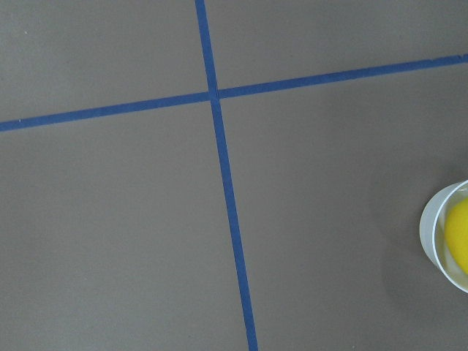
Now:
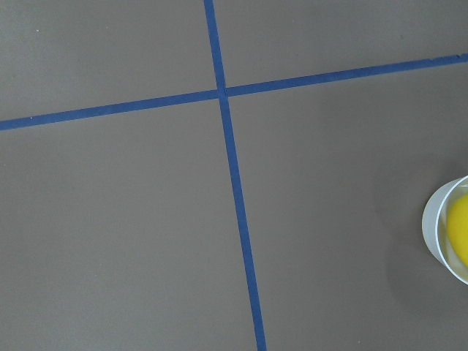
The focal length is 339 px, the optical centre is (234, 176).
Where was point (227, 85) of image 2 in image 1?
[219, 87]
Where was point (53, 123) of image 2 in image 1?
[42, 126]
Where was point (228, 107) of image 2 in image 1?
[220, 110]
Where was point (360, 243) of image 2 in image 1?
[356, 249]
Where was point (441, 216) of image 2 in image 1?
[439, 221]
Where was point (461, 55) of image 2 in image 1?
[461, 54]
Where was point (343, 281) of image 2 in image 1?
[338, 287]
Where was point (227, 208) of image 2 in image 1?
[219, 213]
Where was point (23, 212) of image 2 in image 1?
[13, 216]
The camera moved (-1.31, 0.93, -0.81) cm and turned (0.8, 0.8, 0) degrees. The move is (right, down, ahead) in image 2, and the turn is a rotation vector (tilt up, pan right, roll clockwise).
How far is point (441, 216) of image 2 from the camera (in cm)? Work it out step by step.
Same point in image 1: (439, 221)
Lens distortion: small
With the camera's turn undone = (439, 221) rotated by (-0.8, -0.8, 0) degrees = (433, 225)
Parallax in y = 225 − 216 = 9 px, too small to triangulate
Depth ≈ 35.3 cm
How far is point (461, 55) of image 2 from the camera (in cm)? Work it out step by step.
Same point in image 1: (461, 54)
Lens distortion: small
With the camera's turn undone = (461, 54) rotated by (-0.8, -0.8, 0) degrees = (453, 60)
Parallax in x = 453 − 461 = -8 px, too small to triangulate
Depth ≈ 37.6 cm
